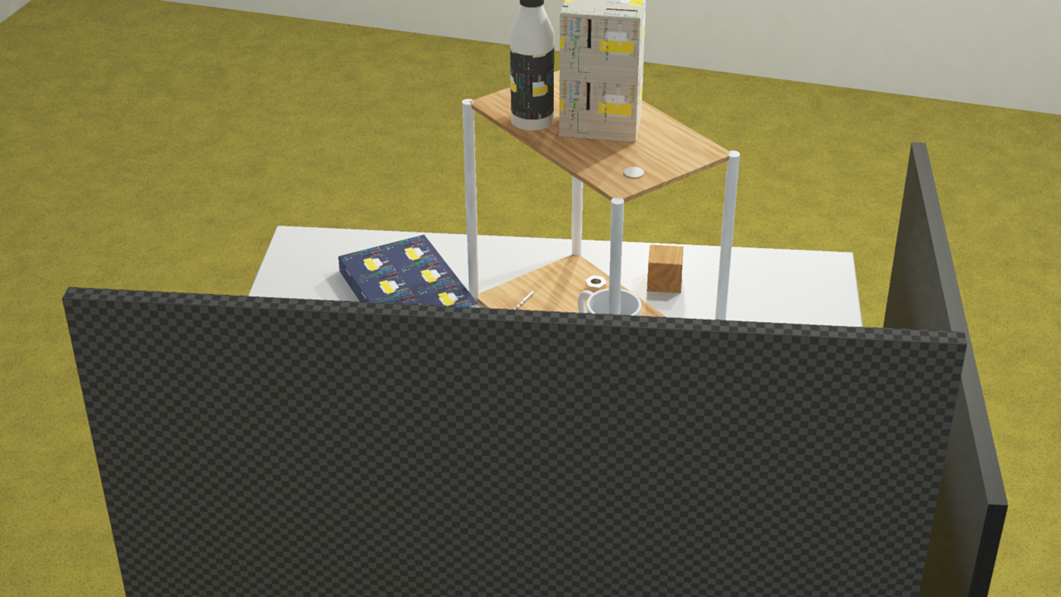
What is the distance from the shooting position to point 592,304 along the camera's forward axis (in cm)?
208.0

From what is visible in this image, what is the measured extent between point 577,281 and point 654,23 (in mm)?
2484

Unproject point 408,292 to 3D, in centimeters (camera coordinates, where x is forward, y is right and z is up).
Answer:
(218.5, -16.9, 0.8)

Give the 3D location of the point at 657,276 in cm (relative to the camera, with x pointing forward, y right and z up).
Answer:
(221.4, 17.9, 3.0)

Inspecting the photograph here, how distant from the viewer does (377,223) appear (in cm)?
393.4

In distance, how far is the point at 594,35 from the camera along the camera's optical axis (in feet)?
6.147

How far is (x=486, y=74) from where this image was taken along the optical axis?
4597 mm

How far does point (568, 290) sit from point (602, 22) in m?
0.480

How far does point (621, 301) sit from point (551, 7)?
2.698 m

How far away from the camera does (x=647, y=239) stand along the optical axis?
3.865 meters

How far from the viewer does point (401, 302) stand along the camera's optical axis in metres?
2.166

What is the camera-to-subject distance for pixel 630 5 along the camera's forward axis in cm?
188.0

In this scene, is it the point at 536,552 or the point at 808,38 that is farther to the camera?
the point at 808,38

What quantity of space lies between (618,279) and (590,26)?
303mm

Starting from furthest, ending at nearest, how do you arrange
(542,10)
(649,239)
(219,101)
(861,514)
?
(219,101) → (649,239) → (542,10) → (861,514)

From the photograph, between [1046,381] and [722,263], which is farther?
[1046,381]

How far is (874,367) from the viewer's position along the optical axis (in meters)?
1.513
